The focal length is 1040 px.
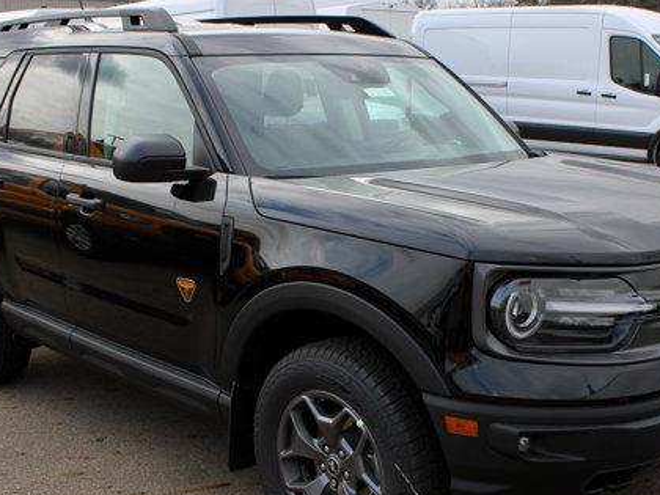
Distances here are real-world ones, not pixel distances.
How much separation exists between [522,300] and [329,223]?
0.69 meters

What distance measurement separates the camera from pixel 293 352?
11.0ft

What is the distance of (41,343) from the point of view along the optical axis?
472 cm

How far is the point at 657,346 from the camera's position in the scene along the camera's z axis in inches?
115

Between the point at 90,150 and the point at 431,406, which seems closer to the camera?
the point at 431,406

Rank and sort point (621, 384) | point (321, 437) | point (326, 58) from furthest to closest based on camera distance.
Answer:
point (326, 58) → point (321, 437) → point (621, 384)

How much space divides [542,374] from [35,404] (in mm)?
3137

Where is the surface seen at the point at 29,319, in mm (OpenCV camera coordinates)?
(-1369, 330, 4758)

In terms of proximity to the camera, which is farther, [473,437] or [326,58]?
[326,58]

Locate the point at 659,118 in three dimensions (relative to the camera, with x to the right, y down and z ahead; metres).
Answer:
(4.21, -1.65, 13.28)

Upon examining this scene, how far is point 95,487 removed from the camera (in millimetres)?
4115

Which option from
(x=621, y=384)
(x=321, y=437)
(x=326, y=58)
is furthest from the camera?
(x=326, y=58)

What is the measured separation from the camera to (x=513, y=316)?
285 cm

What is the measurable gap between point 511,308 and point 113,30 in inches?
98.3

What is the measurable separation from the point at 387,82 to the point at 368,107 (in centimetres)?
25

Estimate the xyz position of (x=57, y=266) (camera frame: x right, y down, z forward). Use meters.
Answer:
(-1.16, 0.08, 4.47)

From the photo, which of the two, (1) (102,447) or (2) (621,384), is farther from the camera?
(1) (102,447)

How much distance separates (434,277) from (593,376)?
0.51 meters

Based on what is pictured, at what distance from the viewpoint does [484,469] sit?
2849 millimetres

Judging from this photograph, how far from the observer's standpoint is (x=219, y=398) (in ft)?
12.0

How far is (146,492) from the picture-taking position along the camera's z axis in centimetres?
406

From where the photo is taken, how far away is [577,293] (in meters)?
2.86

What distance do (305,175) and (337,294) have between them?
0.70 m
